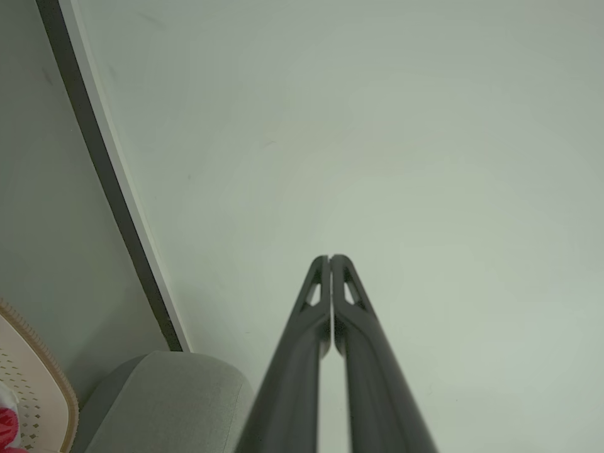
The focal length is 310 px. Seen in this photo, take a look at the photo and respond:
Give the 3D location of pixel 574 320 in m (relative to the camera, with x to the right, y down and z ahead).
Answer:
(0.761, 0.262, 0.775)

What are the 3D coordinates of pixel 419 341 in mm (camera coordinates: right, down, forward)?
(346, 340, 867)

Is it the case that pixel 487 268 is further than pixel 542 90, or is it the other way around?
pixel 487 268

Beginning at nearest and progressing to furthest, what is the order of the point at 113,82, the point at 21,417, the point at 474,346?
the point at 21,417 < the point at 113,82 < the point at 474,346

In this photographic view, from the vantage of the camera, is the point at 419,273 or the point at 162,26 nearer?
the point at 162,26

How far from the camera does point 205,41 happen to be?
0.54 metres

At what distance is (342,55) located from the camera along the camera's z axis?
529mm

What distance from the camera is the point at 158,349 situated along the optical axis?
0.92m

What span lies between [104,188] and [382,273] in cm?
66.7

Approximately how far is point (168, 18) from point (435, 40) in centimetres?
44.6

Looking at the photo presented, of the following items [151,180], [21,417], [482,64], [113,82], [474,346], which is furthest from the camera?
[474,346]

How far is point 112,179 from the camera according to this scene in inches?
27.02

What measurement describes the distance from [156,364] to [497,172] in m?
0.82

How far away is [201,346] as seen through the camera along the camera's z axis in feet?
3.12

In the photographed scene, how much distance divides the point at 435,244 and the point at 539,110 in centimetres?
33.0

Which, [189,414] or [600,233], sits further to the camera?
[600,233]

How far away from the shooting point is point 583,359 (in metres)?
0.85

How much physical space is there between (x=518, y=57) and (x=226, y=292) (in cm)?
80.9

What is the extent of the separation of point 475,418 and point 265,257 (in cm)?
100.9

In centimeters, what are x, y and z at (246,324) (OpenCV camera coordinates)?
(-15.8, 28.5, 89.0)

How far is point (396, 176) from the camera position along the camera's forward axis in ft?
2.06

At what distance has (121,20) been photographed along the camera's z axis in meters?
0.54

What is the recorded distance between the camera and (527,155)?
57.7cm
